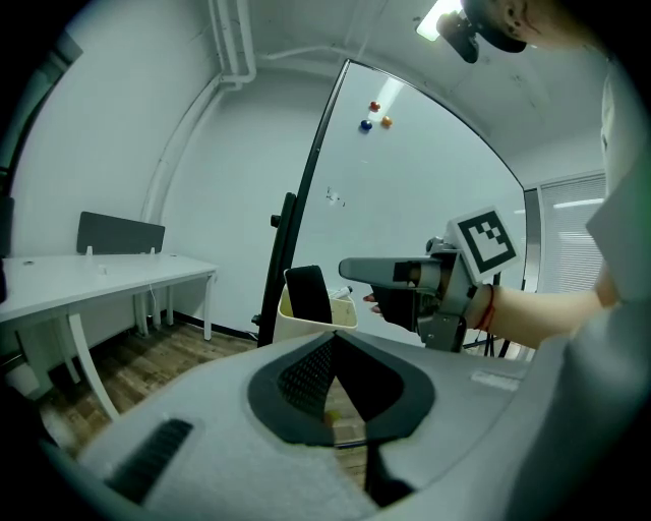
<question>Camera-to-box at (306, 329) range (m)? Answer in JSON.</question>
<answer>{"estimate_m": 0.19}</answer>
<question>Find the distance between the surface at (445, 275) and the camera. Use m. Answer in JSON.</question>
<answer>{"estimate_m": 0.13}</answer>
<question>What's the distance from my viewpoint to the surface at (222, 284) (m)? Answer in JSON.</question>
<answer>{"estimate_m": 1.30}</answer>
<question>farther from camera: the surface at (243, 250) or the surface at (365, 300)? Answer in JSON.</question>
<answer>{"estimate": "surface at (243, 250)"}</answer>
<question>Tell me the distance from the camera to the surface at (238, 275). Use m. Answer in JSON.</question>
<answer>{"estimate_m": 1.32}</answer>
